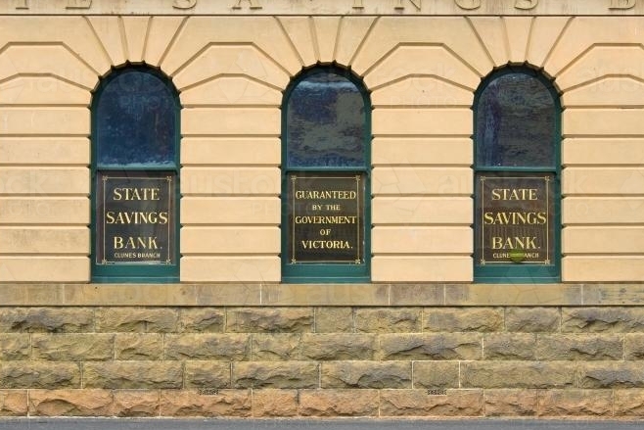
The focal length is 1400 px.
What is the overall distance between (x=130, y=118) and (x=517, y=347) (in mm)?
5888

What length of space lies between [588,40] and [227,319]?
5968 mm

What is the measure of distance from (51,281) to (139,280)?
113 centimetres

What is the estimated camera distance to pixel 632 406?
1821 centimetres

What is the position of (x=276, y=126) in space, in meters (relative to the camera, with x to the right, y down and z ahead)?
(-0.59, -1.14, 18.19)

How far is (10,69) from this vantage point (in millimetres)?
18259

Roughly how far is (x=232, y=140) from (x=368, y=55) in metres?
2.09

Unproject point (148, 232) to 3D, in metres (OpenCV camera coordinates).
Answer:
(-2.29, 0.23, 18.44)

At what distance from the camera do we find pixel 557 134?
18.5 m

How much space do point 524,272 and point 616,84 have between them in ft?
8.99

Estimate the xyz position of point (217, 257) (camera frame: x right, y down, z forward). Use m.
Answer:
(-1.35, 0.55, 18.17)

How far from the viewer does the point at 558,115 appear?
1852cm

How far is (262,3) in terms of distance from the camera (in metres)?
18.3

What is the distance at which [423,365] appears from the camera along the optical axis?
18157 millimetres

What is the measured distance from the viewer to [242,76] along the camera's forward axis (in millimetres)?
18251

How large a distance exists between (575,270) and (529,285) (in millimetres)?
633

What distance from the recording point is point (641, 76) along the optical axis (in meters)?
18.4

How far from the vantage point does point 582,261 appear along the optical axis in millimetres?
18267
